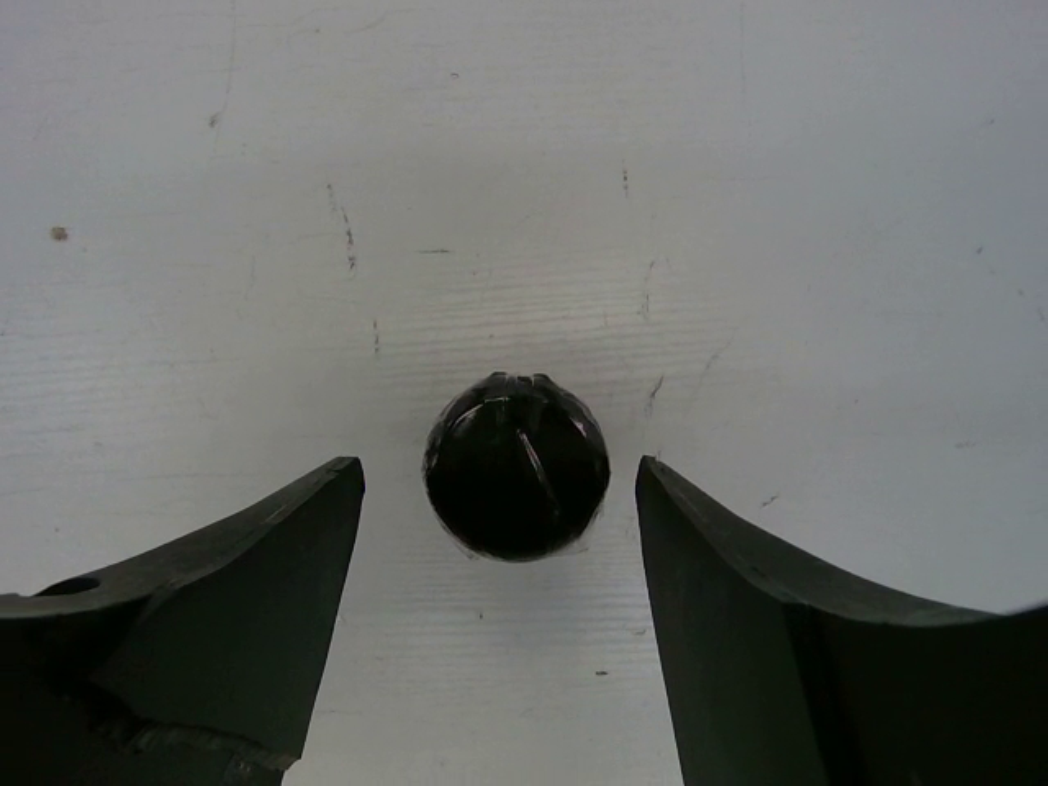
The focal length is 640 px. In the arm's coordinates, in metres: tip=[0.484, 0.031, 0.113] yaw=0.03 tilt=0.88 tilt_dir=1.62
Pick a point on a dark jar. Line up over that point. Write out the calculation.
Dark jar: pixel (516, 467)
Spot straight below the gripper: (497, 474)
Gap right in the picture ~ 0.005 m
Gap up in the picture ~ 0.003 m
Picture right, in the arm's axes = (cos(yaw), sin(yaw)) = (cos(0.03), sin(0.03)) = (1.000, 0.030)
Picture up, in the arm's axes = (-sin(yaw), cos(yaw)) = (-0.030, 1.000)
Move = gap right * picture right + gap up * picture up = 0.005 * (1.000, 0.030) + 0.003 * (-0.030, 1.000) = (0.005, 0.003) m
New position = tip + move = (0.484, 0.031) + (0.005, 0.003) = (0.489, 0.034) m
Length of the move = sqrt(0.005**2 + 0.003**2) = 0.006 m
Already lined up (within 0.02 m)? 0.006 < 0.02, so yes
